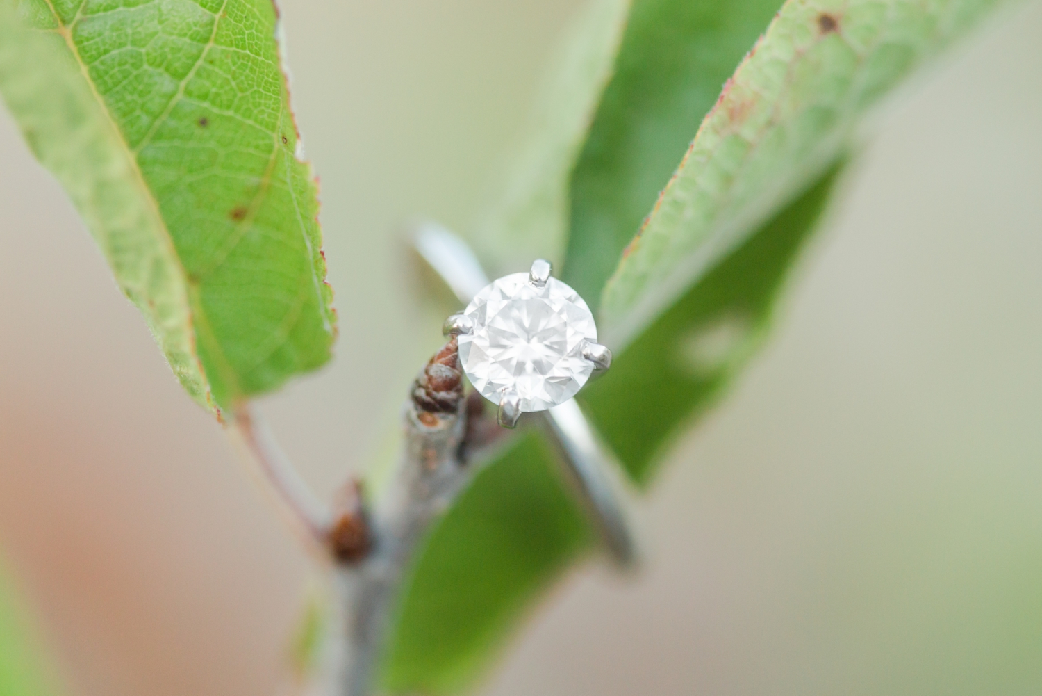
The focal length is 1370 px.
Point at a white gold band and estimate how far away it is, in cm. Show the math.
Location: (558, 418)
Endpoints: (429, 223), (635, 558)
Apparent span = √((635 − 429)² + (558 − 223)²) = 393 px
True span ≈ 2.0 cm
Distance from the camera = focal length × true span / apparent span = 1370 × 2.0 / 393 = 7.0 cm
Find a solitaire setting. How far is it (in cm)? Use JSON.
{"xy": [526, 342], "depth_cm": 5.8}
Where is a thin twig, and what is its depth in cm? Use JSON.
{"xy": [283, 479], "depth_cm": 6.8}
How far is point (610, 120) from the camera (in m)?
0.069
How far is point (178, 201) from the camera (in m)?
0.059
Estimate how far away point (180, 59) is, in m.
0.056
